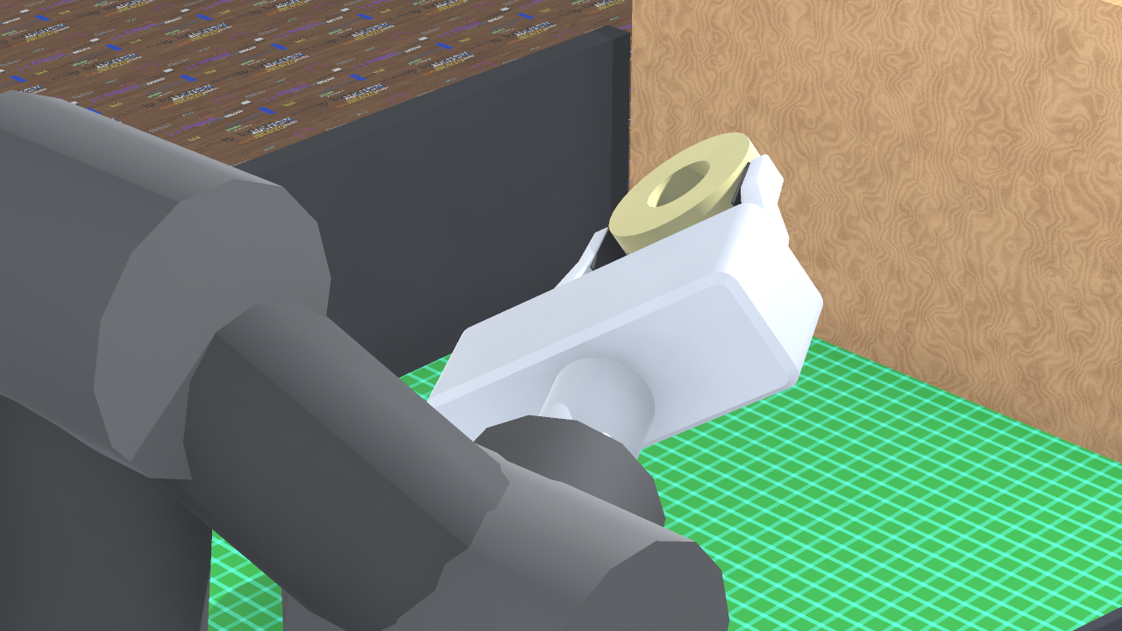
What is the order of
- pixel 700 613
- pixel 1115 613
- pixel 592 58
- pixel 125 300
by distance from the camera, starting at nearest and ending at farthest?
pixel 125 300 < pixel 700 613 < pixel 1115 613 < pixel 592 58

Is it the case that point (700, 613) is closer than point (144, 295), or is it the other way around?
point (144, 295)

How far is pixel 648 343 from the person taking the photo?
1094mm

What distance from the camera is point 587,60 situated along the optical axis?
1.84m

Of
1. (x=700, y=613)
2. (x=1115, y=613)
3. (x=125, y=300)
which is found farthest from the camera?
(x=1115, y=613)

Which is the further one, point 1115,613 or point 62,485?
point 1115,613

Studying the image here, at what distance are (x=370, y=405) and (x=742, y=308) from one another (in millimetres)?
177

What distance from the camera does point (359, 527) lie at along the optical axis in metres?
0.95

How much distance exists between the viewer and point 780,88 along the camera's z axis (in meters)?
1.75

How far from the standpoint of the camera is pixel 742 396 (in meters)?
1.10

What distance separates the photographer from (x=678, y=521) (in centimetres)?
160.1

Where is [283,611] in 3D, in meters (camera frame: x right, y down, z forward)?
(-0.144, 0.153, 1.479)

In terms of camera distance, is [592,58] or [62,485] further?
[592,58]

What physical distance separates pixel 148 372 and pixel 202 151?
10.156 ft

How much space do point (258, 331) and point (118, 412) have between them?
0.189 feet

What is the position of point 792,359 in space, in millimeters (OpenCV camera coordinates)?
(88, 17, 1086)

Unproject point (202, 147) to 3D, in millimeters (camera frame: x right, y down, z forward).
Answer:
(-501, -235, 4003)

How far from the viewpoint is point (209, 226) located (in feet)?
3.05

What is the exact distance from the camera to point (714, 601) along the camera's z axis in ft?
3.24

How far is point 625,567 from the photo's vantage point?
3.083 feet

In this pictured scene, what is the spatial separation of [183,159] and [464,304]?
0.88m

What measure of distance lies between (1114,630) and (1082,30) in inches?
13.27

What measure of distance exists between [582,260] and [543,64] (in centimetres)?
59.5
